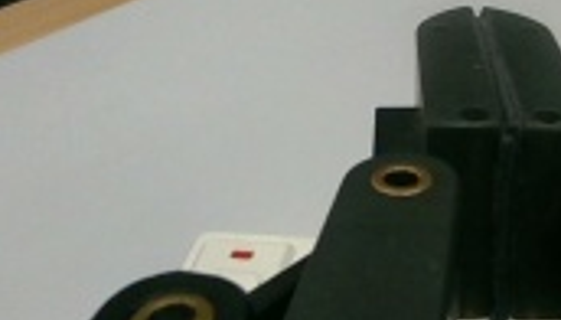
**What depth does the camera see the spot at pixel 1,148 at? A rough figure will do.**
about 330mm

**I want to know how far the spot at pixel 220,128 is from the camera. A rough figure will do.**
about 310mm

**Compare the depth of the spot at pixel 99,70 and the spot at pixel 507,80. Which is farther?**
the spot at pixel 99,70

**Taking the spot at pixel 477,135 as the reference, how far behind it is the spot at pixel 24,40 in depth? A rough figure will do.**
about 343mm

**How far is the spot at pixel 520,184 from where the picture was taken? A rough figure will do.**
about 81mm

